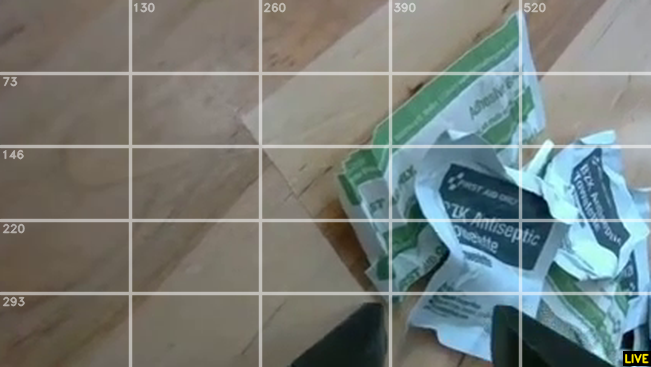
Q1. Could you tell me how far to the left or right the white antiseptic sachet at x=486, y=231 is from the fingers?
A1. 1.4 cm to the right

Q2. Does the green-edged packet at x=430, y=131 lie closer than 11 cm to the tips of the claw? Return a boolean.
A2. true

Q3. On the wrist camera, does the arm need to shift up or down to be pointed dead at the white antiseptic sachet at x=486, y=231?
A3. up

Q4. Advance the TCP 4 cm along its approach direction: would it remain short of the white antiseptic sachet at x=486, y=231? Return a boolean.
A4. false

